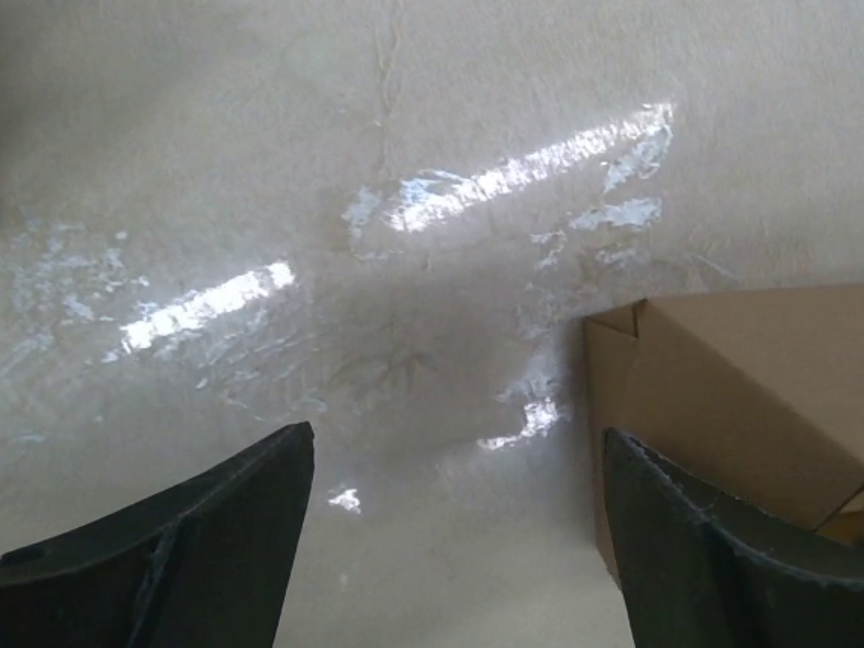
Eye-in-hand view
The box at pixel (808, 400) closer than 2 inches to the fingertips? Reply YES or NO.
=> NO.
